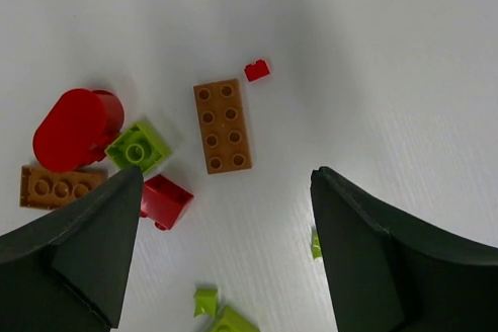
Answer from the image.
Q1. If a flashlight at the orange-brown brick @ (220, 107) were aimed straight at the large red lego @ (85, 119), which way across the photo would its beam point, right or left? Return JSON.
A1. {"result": "left"}

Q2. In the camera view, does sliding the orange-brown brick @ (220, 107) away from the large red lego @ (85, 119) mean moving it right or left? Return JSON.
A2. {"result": "right"}

